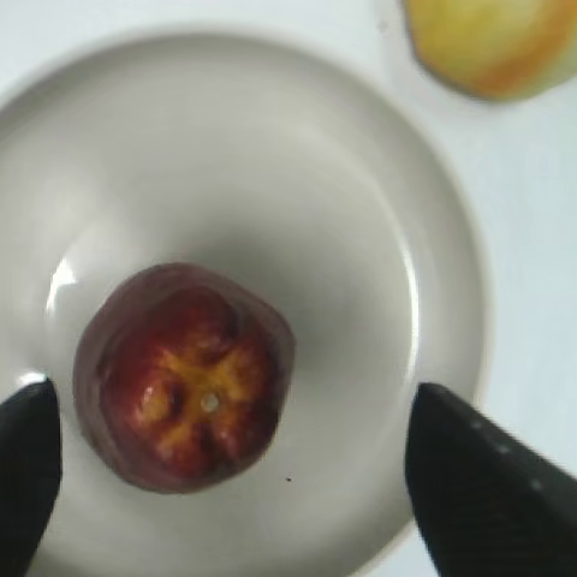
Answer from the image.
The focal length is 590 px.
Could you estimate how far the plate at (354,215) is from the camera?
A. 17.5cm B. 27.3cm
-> B
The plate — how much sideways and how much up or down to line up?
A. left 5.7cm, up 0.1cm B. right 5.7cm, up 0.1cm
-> B
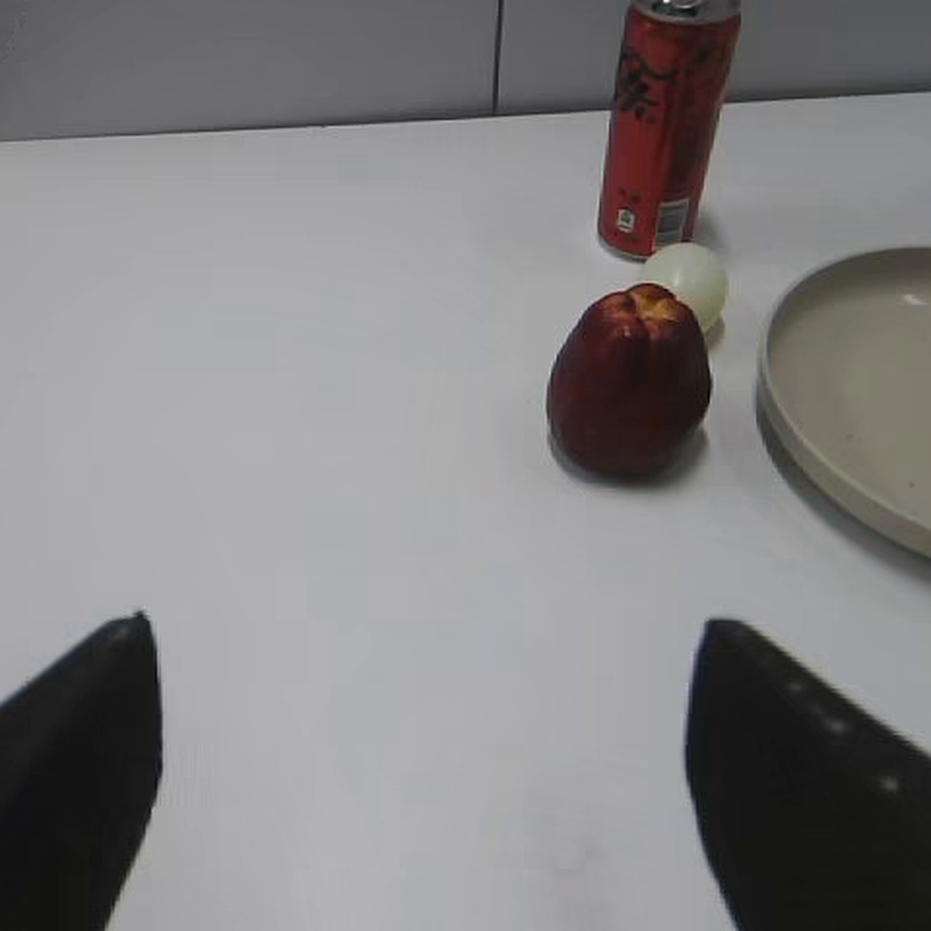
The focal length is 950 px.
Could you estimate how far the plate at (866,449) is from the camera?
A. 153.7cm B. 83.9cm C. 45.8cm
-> C
